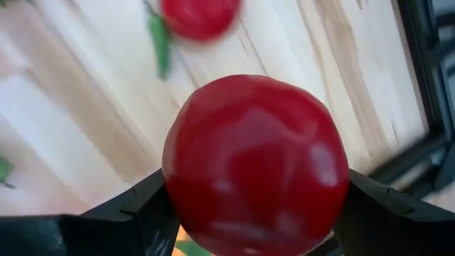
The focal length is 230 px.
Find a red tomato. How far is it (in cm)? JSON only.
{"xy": [254, 163], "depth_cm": 6.6}
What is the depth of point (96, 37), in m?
0.20
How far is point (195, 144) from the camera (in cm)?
7.0
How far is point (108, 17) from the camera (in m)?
0.20
